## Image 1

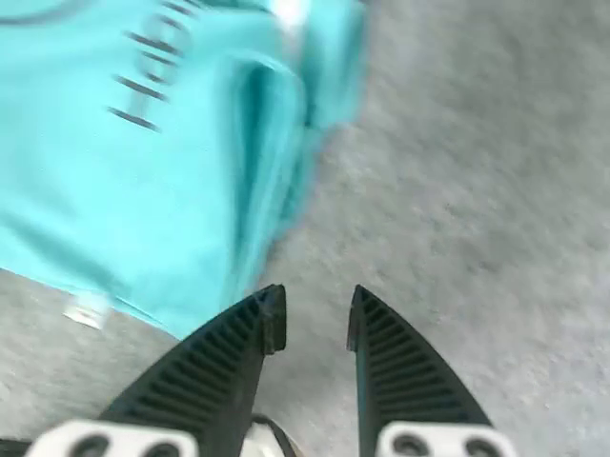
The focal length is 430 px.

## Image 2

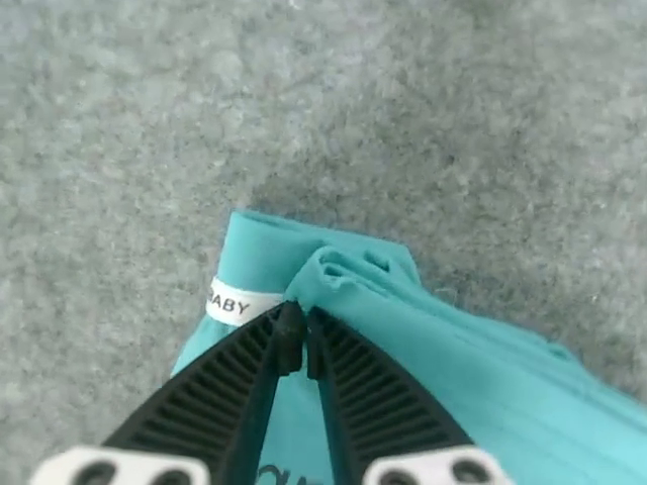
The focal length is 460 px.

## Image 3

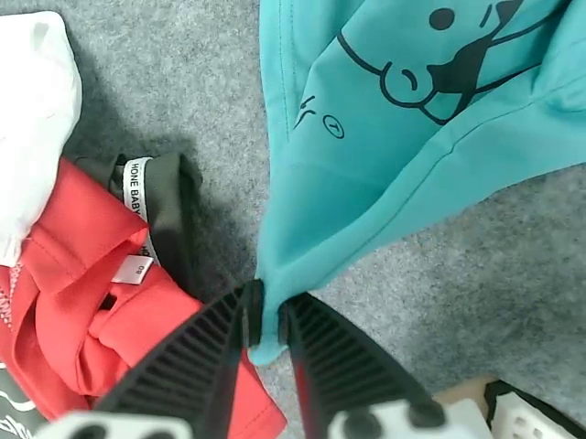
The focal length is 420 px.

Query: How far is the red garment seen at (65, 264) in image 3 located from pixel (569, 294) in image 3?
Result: 21.9 centimetres
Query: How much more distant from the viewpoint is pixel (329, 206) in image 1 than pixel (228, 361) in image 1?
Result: 11.7 centimetres
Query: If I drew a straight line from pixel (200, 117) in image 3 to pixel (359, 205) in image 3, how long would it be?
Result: 9.5 centimetres
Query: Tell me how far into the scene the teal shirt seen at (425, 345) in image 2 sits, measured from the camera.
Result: 12.6 centimetres
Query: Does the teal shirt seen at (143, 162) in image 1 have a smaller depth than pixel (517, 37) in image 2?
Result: no
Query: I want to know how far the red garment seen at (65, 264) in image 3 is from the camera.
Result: 15.0 centimetres
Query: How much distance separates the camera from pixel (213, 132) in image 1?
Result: 19.8 centimetres
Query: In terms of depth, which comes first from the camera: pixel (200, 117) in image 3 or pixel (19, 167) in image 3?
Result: pixel (19, 167) in image 3
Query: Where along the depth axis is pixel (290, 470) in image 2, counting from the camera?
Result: 13.4 centimetres
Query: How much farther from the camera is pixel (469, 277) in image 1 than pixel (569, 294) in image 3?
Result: 3.3 centimetres
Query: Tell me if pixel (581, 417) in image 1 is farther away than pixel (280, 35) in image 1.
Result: yes
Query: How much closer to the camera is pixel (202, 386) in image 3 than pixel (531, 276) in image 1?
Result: 14.0 centimetres
